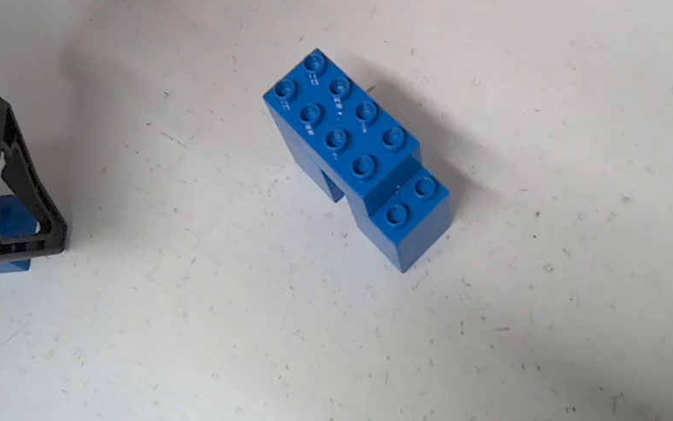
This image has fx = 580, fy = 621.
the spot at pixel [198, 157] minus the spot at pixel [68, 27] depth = -50 millimeters.
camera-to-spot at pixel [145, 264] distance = 294 millimeters.
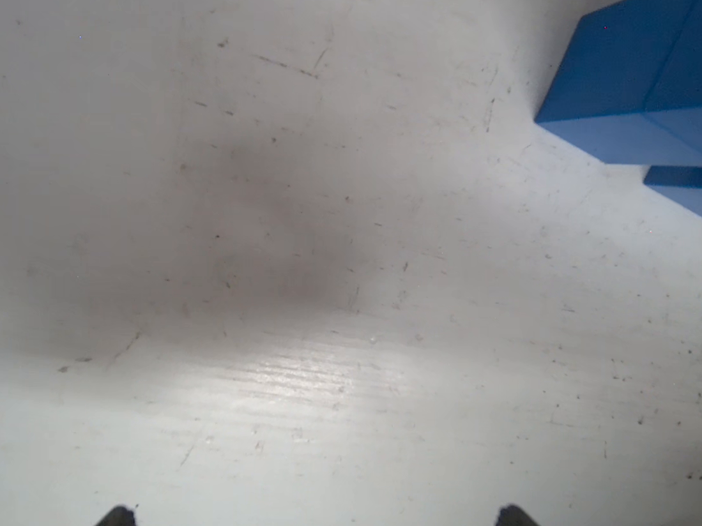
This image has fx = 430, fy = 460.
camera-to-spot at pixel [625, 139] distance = 126 millimeters.
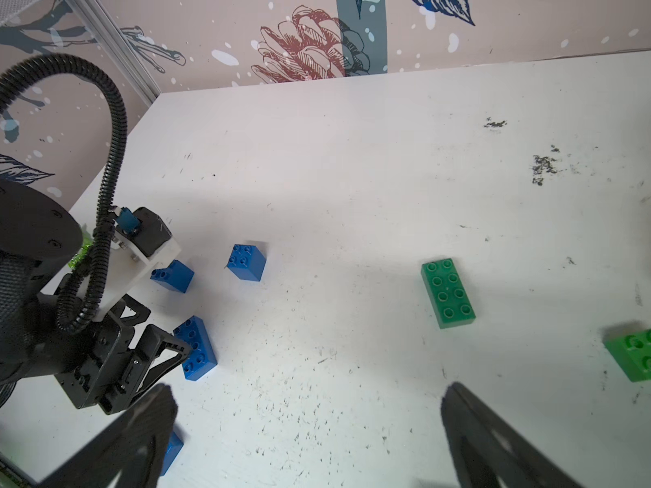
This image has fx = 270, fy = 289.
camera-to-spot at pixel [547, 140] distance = 383 millimeters.
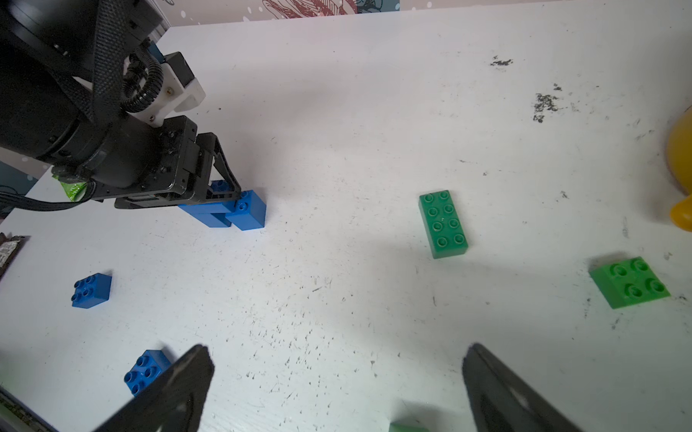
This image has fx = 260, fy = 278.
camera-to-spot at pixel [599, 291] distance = 239 millimeters.
